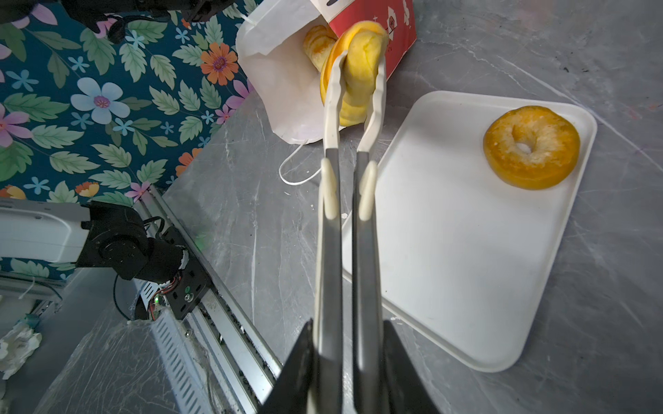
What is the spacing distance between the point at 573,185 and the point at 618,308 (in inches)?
4.53

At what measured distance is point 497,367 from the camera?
0.21 m

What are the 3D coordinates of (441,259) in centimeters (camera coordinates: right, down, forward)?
(10.9, 6.4, 26.9)

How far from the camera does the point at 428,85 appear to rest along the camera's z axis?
1.325 feet

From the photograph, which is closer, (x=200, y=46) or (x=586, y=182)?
(x=586, y=182)

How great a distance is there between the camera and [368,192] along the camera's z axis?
0.297 ft

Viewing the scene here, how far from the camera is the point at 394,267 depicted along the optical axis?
11.22 inches

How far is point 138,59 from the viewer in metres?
0.53

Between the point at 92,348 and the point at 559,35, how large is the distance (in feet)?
3.00

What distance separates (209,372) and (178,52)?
2.163ft

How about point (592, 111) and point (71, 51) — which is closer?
point (592, 111)

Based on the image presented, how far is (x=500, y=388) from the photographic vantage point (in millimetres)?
206

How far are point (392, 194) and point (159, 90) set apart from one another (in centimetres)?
63.2

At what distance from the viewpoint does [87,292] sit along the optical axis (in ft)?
1.62

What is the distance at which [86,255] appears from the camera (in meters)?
0.29

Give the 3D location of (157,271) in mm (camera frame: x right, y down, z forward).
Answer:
(-310, 109, 380)

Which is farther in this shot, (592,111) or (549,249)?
(592,111)
